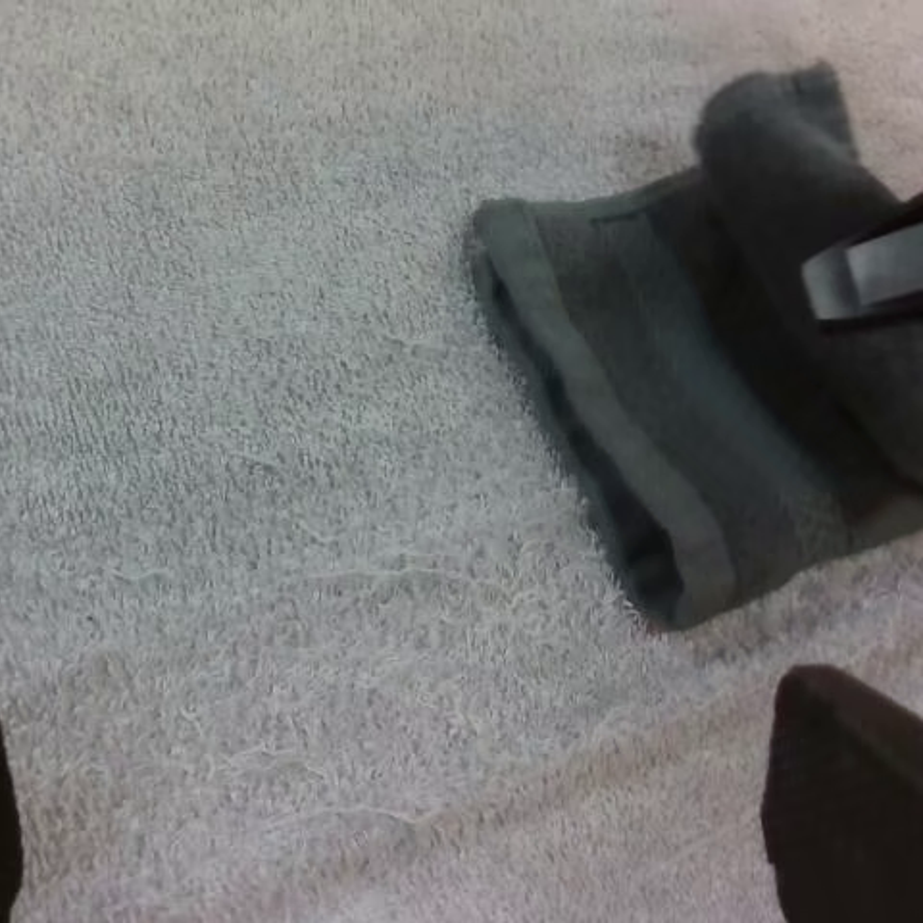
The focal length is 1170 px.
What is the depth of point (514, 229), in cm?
33.2
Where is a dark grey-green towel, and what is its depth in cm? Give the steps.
Position in the image: (741, 443)
Edges: (656, 183), (837, 554)
Span in pixels = √((837 − 656)² + (554 − 183)²) = 413 px
Actual span ≈ 12.1 cm
Depth = focal length × actual span ÷ span in pixels = 1170 × 12.1 ÷ 413 = 34.3 cm
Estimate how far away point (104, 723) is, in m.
0.247
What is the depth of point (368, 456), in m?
0.291
